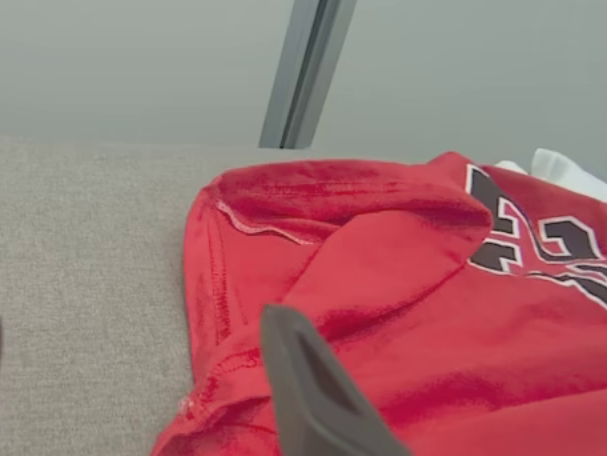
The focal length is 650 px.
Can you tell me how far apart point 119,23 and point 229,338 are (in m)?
0.519

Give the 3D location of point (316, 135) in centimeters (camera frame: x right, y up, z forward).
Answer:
(1.2, 11.0, 82.0)

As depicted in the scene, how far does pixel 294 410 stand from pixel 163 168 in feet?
1.073

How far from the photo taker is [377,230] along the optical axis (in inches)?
12.43

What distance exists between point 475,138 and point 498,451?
2.377 feet

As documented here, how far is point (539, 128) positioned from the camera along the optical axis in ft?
3.053

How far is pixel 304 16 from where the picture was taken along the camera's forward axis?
73.3 centimetres

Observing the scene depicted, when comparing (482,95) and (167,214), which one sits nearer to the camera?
(167,214)

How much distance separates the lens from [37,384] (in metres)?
0.208

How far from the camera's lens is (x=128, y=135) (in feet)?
2.334

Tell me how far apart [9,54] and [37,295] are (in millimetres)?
460

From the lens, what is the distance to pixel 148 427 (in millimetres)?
208

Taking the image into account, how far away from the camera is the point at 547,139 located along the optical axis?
3.084ft

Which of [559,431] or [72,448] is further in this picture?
[559,431]

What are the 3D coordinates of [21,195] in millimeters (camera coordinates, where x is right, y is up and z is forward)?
(-144, 18, 319)

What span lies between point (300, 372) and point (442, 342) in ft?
0.618

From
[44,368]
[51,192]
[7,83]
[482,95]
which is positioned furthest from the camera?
[482,95]

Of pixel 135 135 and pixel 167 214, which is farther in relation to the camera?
pixel 135 135

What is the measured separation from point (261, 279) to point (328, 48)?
0.530 meters

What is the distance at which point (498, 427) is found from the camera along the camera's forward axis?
0.224 m

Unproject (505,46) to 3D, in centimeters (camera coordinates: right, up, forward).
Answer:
(22.6, 20.9, 84.6)

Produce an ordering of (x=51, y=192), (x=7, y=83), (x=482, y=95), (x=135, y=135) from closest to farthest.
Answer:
1. (x=51, y=192)
2. (x=7, y=83)
3. (x=135, y=135)
4. (x=482, y=95)

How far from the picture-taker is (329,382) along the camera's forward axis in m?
0.088
